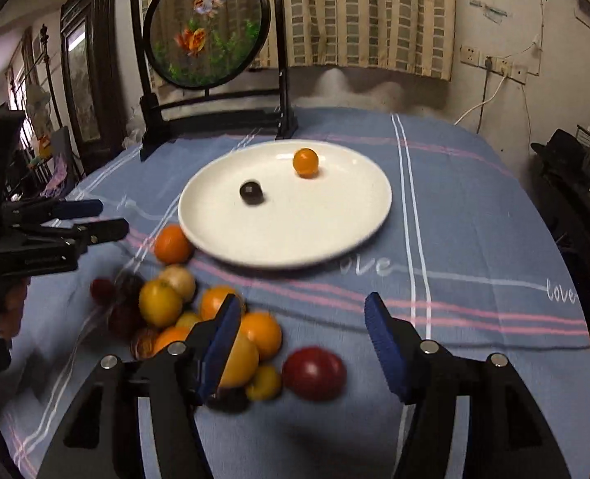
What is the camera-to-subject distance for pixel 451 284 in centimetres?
19.6

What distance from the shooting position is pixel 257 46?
36.3 centimetres

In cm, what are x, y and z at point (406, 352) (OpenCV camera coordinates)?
(3.7, 3.8, 7.3)

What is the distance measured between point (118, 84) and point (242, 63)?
4.760ft

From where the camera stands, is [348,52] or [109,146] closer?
[348,52]

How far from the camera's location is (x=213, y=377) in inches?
2.88

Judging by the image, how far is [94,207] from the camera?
198 mm

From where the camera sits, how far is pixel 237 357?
5.33 inches

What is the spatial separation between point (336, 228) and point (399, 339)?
0.196 meters

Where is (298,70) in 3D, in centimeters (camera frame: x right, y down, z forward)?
(0.7, -73.3, 92.0)

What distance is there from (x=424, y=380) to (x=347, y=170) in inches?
12.36

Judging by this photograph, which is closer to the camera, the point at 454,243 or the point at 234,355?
the point at 234,355

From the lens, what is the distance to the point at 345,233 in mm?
261

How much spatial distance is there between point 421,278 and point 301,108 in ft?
1.881

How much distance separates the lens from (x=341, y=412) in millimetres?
142

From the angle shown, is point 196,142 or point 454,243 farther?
point 196,142

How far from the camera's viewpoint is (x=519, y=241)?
0.215 metres

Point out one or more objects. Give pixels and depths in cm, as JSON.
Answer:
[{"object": "black stand", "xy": [207, 31], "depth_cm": 35.0}, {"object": "white plate", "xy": [308, 233], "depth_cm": 27.0}, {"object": "dark plum", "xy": [251, 193], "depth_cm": 30.0}, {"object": "large orange", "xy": [172, 244], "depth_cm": 23.6}, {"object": "red fruit", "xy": [314, 373], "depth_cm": 13.6}]
